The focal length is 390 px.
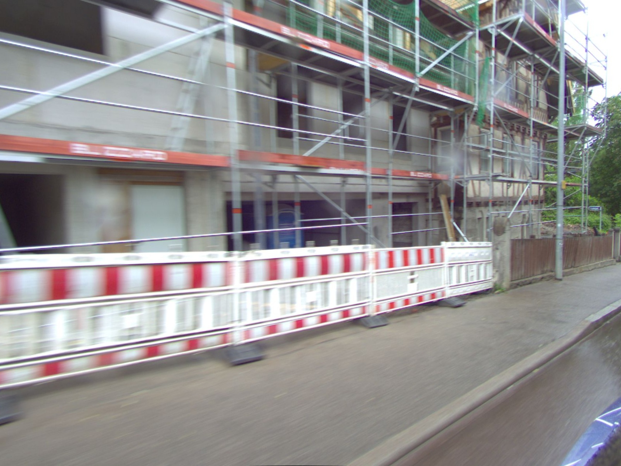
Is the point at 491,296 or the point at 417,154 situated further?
the point at 417,154

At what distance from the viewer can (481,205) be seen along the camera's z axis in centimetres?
1360

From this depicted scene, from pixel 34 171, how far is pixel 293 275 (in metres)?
4.10

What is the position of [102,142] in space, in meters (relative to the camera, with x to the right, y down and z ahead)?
(-2.44, -1.02, 4.43)

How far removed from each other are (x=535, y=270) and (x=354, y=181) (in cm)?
501

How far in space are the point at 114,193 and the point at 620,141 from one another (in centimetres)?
3581

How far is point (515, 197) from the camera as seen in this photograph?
15.1 metres

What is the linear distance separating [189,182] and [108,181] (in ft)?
4.43

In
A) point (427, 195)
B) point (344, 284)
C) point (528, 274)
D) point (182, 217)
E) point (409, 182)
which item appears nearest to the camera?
point (182, 217)

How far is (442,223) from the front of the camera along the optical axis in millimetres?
13137

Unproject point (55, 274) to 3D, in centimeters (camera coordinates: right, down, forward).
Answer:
(-205, 32, 304)

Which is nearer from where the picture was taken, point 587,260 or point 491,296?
point 491,296

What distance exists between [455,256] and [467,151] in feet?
21.0

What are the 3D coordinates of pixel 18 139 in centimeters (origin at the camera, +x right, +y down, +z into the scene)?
(-302, -93, 389)

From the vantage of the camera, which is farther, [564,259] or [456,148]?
[456,148]

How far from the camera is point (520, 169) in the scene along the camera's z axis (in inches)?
607

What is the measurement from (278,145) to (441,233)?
23.1 ft

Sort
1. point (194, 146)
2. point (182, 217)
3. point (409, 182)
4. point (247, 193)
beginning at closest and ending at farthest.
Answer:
point (194, 146)
point (182, 217)
point (247, 193)
point (409, 182)

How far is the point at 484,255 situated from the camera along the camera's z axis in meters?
8.16

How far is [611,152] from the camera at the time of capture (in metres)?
29.8

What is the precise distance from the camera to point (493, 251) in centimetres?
848

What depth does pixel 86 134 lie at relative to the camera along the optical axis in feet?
16.7

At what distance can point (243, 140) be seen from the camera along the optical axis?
268 inches
